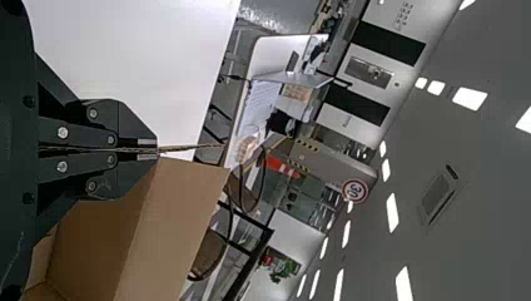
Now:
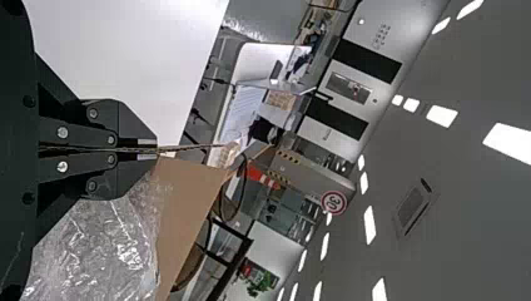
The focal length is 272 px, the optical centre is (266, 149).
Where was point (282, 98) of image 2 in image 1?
[299, 89]
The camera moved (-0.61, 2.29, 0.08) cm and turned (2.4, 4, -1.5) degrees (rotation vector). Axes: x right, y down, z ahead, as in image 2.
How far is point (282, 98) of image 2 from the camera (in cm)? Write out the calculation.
In image 1: (299, 89)
Lens distortion: small
With the camera's turn undone = (299, 89) rotated by (-2.4, -4, 1.5) degrees = (281, 102)
Parallax in y = 102 - 98 = 4 px, too small to triangulate
Estimated depth ≈ 138.4 cm
